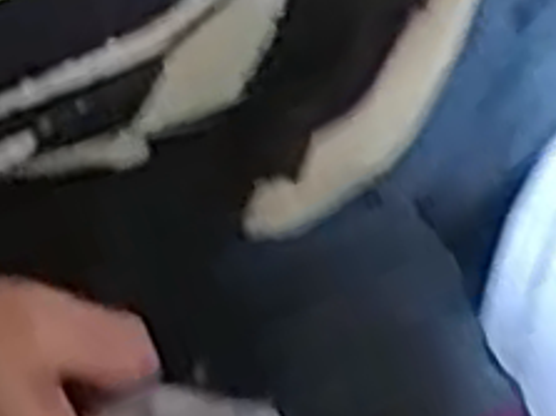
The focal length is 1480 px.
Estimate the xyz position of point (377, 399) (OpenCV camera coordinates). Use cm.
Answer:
(3.8, 7.4, 56.8)

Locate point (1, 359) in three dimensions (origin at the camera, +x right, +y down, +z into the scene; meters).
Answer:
(-0.067, 0.037, 0.362)

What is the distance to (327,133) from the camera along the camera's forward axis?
0.508 m

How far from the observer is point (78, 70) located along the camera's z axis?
0.336 meters

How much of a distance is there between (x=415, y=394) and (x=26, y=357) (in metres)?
0.235

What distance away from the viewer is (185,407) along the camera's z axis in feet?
1.233

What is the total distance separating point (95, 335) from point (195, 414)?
0.032 meters

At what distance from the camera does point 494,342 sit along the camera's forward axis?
0.560 metres

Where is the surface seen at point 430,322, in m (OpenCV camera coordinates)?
(0.059, 0.044, 0.572)

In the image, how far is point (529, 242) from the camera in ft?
1.832

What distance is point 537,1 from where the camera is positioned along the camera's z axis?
0.563 meters

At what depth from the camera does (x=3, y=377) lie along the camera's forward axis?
36.0 cm

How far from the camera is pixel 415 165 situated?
567 millimetres

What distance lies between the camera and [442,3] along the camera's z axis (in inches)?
20.29

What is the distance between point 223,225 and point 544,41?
15.2cm
